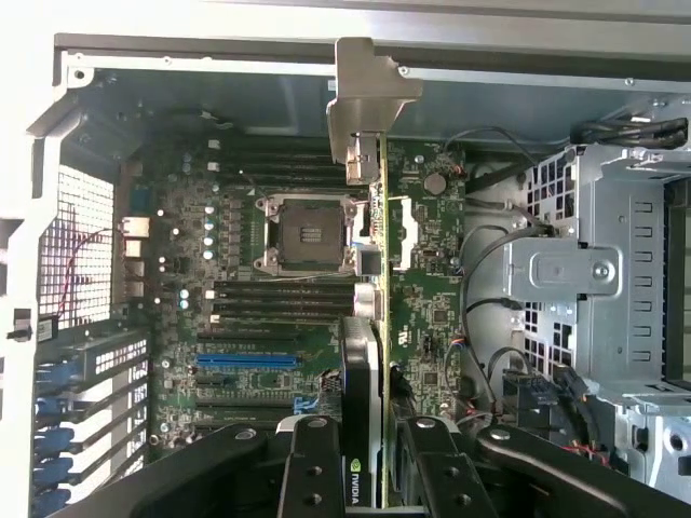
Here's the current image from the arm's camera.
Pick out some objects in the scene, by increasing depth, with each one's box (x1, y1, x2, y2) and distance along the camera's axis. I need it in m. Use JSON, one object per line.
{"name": "black cable", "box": [460, 227, 544, 405], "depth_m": 0.328}
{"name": "black memory slot", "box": [218, 312, 338, 326], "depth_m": 0.385}
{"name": "black memory slot", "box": [194, 420, 280, 433], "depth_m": 0.385}
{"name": "blue expansion slot", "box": [197, 354, 298, 369], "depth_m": 0.387}
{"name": "black memory slot", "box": [194, 373, 233, 386], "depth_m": 0.387}
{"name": "black memory slot", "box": [195, 397, 294, 410], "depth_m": 0.387}
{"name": "black memory slot", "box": [197, 329, 299, 345], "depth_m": 0.389}
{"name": "green motherboard", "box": [131, 132, 464, 458], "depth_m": 0.390}
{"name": "CPU socket", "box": [254, 194, 357, 276], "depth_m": 0.391}
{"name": "black cable", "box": [466, 297, 524, 313], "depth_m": 0.401}
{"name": "black cable", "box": [465, 197, 547, 226], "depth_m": 0.407}

